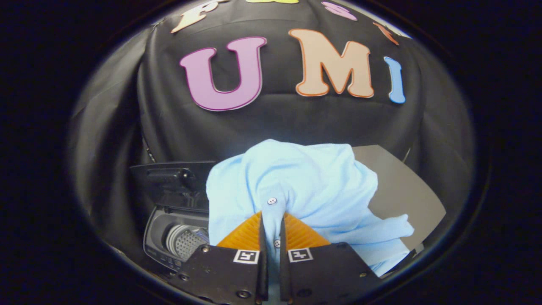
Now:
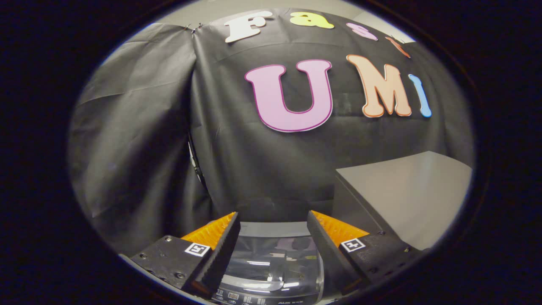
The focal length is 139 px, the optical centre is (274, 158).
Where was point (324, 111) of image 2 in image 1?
[253, 89]
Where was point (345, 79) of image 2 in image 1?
[285, 56]
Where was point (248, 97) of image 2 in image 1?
[183, 81]
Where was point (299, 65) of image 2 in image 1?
[229, 45]
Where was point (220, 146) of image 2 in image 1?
[164, 129]
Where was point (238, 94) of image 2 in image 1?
[176, 78]
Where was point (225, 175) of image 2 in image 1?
[172, 153]
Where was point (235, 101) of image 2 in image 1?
[172, 87]
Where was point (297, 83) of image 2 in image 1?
[226, 64]
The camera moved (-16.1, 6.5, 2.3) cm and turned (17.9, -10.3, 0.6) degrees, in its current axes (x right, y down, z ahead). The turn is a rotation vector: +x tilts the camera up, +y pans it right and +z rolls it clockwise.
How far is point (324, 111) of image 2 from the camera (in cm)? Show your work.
Match in image 1: (253, 89)
Lens distortion: too large to triangulate
Depth: about 41.4 cm
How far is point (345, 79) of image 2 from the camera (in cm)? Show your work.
Match in image 1: (285, 56)
Lens distortion: too large to triangulate
Depth: about 35.2 cm
